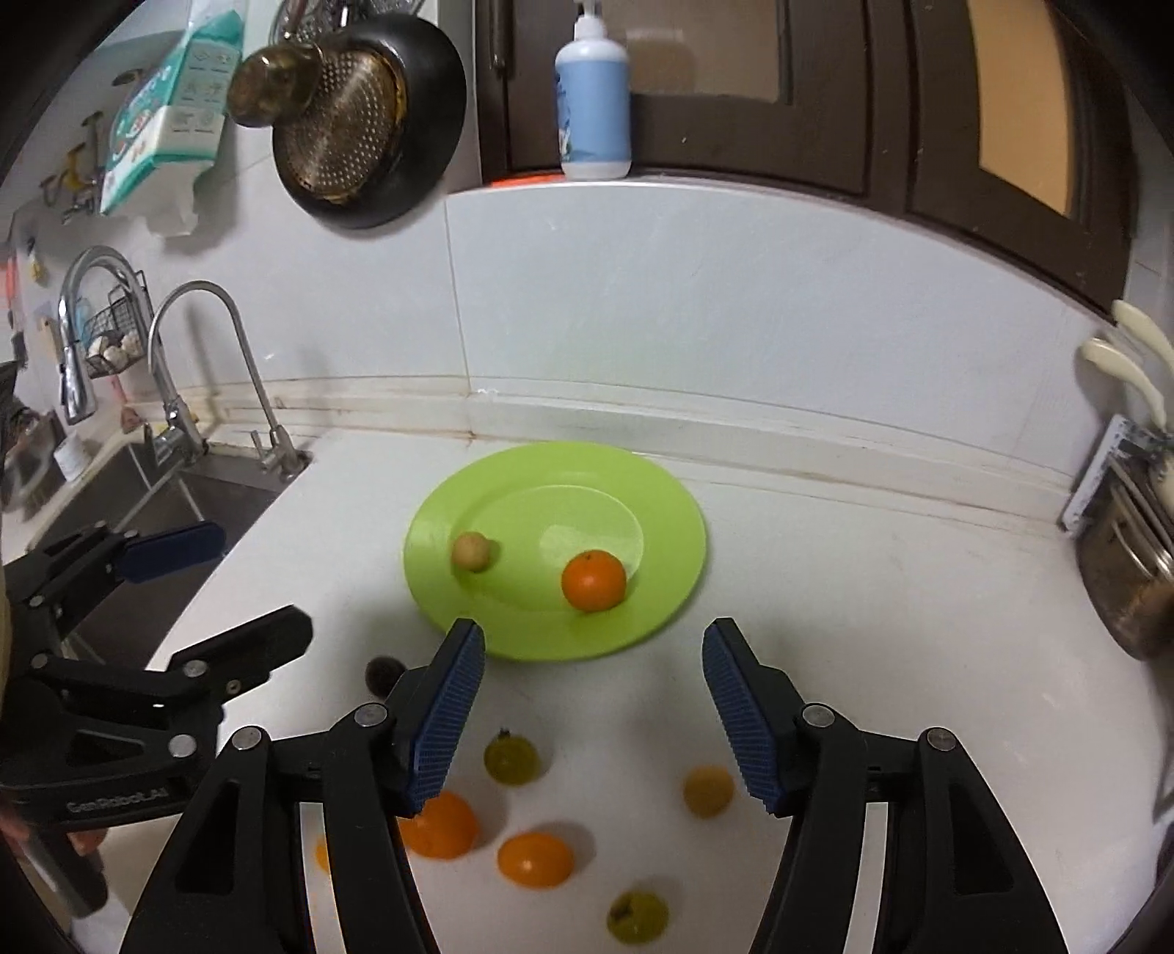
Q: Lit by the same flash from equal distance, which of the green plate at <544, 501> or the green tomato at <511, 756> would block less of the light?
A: the green tomato
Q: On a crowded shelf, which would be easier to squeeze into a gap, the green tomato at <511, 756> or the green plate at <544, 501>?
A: the green tomato
